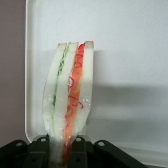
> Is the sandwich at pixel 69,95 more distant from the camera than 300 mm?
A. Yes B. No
B
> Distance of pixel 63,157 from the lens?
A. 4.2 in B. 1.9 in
A
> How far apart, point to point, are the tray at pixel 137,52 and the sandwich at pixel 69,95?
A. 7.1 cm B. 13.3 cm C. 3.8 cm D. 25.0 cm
B
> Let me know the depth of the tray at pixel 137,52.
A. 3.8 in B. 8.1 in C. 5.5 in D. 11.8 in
B
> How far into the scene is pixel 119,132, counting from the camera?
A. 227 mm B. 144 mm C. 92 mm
A
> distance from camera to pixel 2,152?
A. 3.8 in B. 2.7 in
A
